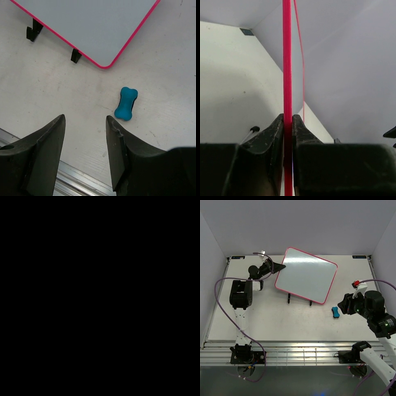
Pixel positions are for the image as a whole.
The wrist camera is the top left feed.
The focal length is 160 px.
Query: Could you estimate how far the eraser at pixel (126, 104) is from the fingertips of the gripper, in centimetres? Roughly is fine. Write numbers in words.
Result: twenty-two centimetres
